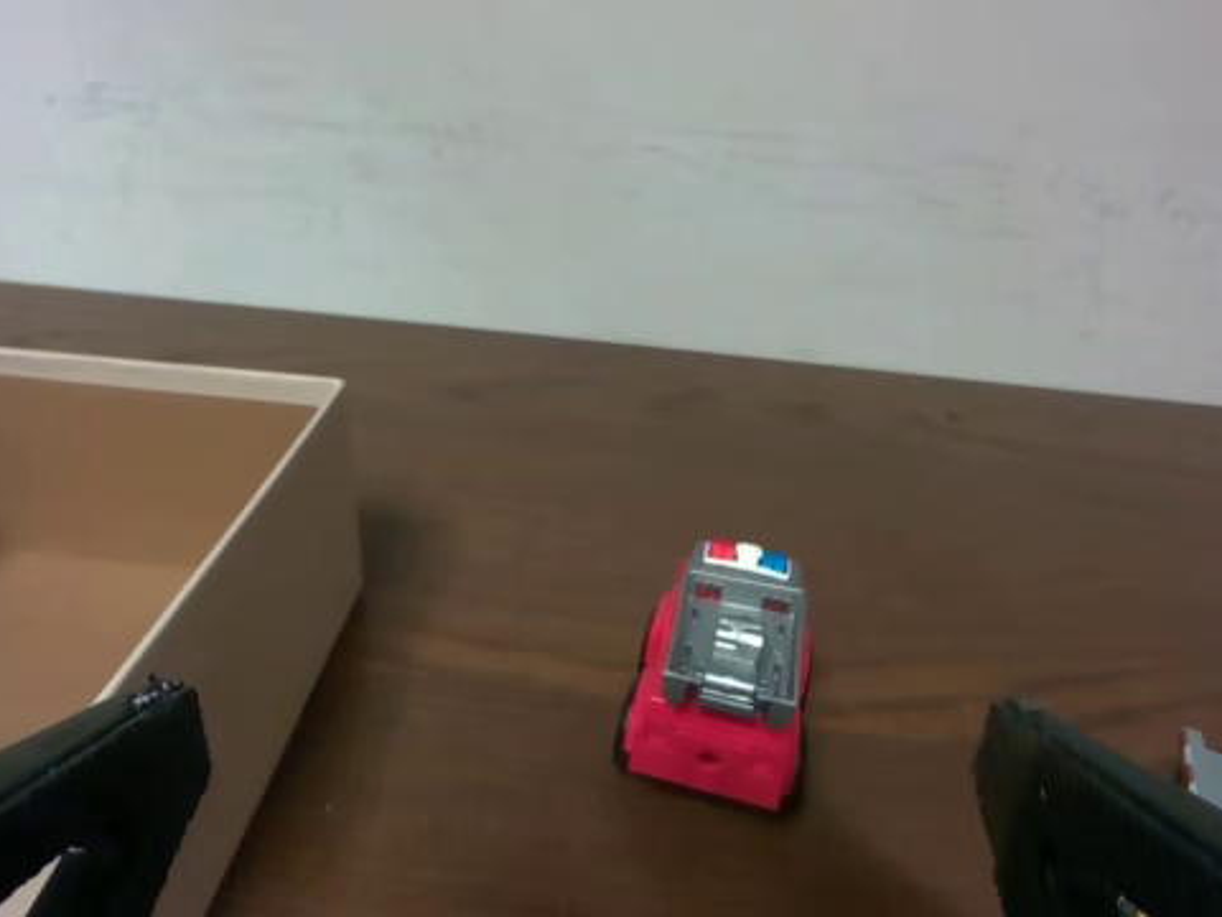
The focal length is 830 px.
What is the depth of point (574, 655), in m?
0.34
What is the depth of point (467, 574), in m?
0.38
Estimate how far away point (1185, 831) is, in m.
0.07
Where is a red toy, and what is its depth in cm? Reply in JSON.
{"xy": [711, 729], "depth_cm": 24.7}
